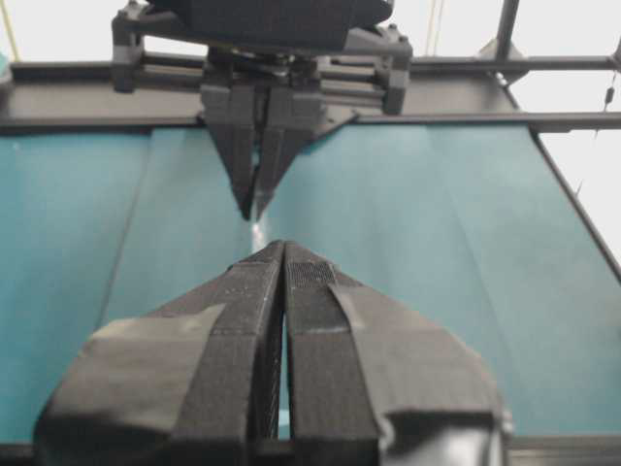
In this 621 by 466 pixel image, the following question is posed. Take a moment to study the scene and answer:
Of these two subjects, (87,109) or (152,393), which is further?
(87,109)

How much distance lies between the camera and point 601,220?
0.625 meters

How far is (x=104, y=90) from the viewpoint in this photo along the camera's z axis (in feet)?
2.715

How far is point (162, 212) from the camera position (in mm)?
618

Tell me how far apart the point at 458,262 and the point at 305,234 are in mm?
144

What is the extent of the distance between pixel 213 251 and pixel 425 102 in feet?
1.271

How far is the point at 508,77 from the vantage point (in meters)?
0.868

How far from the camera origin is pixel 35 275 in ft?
1.799

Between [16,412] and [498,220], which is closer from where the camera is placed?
[16,412]

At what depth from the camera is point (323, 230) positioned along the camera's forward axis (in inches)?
23.38

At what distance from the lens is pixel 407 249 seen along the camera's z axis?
0.573 meters

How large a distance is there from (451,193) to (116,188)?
0.352 metres

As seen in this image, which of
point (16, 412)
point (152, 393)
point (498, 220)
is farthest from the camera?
point (498, 220)

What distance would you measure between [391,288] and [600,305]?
17.5 centimetres

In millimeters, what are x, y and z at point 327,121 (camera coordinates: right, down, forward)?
(34, -128, 742)

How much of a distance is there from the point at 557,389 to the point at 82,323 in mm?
372

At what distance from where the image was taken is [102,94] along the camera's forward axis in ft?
2.689

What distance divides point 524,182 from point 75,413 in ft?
2.171

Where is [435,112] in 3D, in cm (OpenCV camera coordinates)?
(17.3, -14.8, 78.6)

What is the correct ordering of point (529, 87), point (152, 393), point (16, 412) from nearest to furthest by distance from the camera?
point (152, 393), point (16, 412), point (529, 87)

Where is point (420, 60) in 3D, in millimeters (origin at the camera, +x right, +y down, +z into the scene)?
(173, -240, 881)

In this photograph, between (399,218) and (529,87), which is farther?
(529,87)

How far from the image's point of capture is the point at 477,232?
59.4cm
